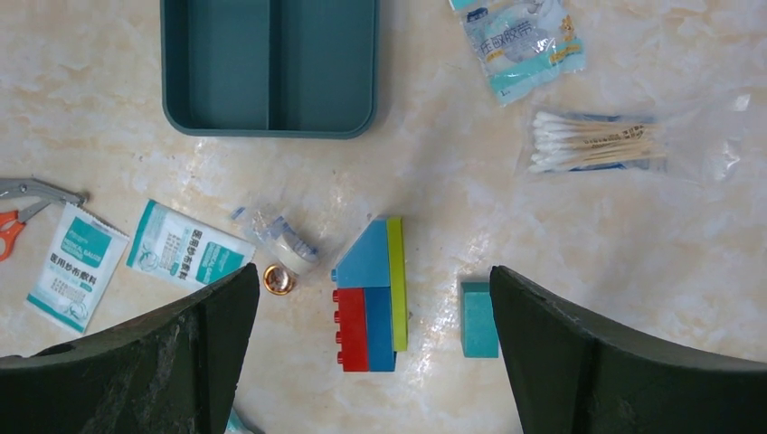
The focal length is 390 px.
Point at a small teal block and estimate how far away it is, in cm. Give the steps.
Location: (478, 323)
Endpoints: (478, 282), (480, 358)
Span in pixels = sqrt((480 - 478)^2 + (358 - 282)^2) = 76 px
True span ≈ 5.5 cm
Depth = focal length * true span / span in pixels = 390 * 5.5 / 76 = 28.2 cm
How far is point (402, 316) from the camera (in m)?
0.279
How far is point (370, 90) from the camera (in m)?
0.269
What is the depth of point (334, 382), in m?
0.324
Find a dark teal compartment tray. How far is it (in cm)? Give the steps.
Location: (269, 61)
Endpoints: (163, 69), (375, 69)
Span in pixels = 375 - 163 = 212 px
True span ≈ 15.5 cm
Depth = focal length * true span / span in pixels = 390 * 15.5 / 212 = 28.5 cm
